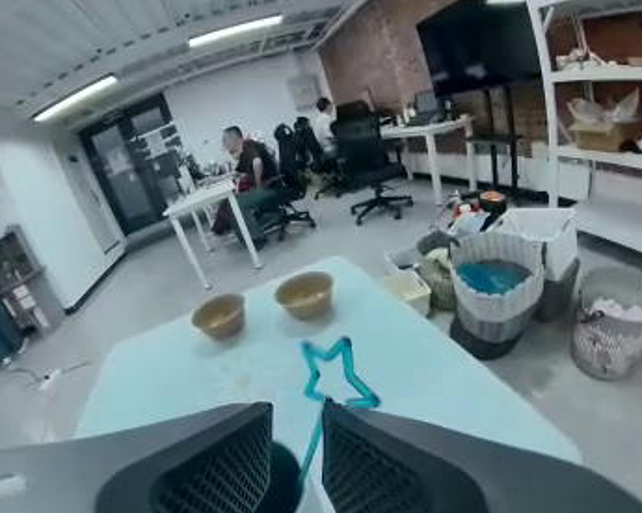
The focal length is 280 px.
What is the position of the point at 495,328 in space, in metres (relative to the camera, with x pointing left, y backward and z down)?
(-0.629, -0.913, 0.248)

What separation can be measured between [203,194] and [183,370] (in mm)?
2134

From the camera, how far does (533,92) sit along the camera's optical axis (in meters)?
1.820

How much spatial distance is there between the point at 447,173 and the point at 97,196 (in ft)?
18.898

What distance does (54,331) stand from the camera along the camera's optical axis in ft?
8.011

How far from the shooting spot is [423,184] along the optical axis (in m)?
3.334

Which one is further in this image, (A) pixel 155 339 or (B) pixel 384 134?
(B) pixel 384 134

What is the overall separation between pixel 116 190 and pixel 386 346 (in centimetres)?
596.3

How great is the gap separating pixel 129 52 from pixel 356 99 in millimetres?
3465

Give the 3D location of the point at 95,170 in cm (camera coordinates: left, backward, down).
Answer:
(428.8, -435.7, -174.2)

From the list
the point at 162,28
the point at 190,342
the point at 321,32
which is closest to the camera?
the point at 190,342

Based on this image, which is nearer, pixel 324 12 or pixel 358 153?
pixel 358 153

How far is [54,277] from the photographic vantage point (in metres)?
2.601

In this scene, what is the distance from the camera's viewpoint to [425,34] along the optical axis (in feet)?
6.842

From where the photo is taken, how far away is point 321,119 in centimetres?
374.6

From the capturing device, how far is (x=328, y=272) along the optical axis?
66.0cm

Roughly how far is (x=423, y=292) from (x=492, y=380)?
3.396ft

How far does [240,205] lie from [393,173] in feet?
4.915

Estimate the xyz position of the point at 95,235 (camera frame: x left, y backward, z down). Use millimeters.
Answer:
(3786, -3911, -410)

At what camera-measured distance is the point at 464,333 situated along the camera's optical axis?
3.604ft

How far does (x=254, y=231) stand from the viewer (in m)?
2.867

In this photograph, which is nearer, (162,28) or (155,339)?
(155,339)

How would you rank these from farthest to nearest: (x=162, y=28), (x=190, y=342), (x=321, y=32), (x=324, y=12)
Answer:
(x=321, y=32) > (x=324, y=12) > (x=162, y=28) > (x=190, y=342)
